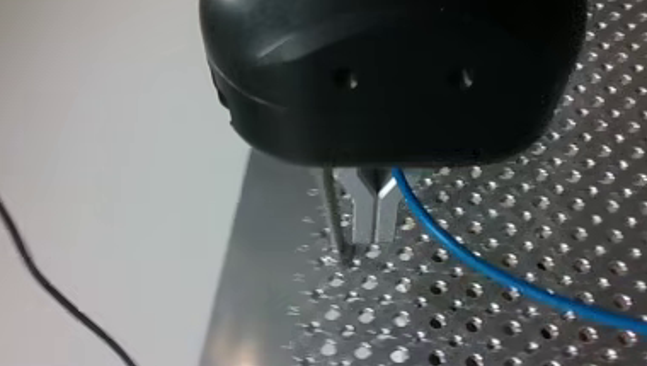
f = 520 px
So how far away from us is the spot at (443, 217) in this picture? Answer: about 31.9 centimeters
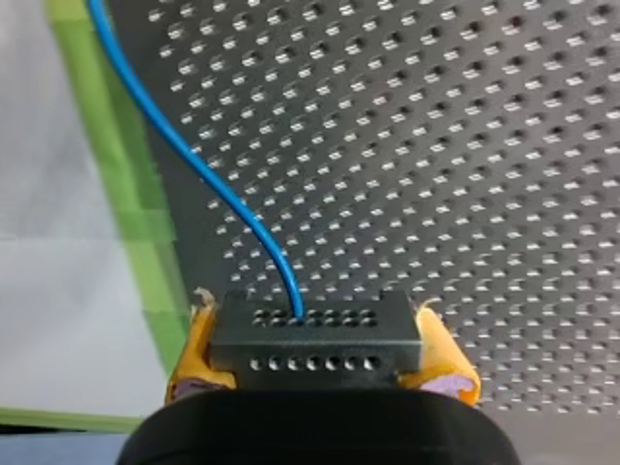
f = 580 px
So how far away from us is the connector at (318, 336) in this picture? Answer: about 11.2 centimeters
